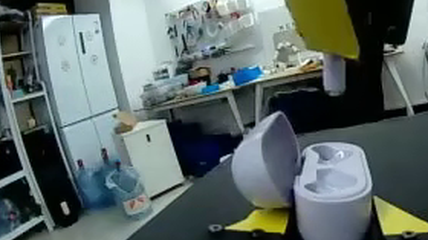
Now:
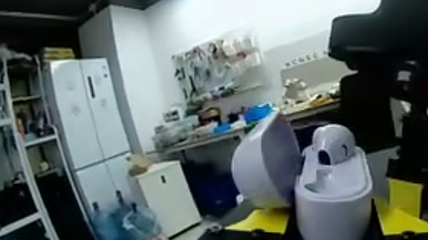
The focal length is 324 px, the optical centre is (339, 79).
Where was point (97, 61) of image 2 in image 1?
[89, 17]
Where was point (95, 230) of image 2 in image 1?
[79, 188]
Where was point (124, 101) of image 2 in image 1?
[114, 58]
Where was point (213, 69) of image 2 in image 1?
[205, 28]
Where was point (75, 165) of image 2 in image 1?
[62, 122]
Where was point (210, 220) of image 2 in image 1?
[193, 182]
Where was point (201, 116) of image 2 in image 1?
[190, 76]
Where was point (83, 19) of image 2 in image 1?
out of view
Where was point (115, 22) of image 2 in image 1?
out of view
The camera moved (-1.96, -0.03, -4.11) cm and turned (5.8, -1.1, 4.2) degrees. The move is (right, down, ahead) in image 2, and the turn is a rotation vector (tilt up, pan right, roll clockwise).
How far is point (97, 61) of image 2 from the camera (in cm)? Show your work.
Match in image 1: (89, 17)
Lens distortion: too large to triangulate
Depth: about 283.3 cm
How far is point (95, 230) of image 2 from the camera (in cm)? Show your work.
Match in image 1: (79, 188)
Lens distortion: too large to triangulate
Depth: about 204.4 cm
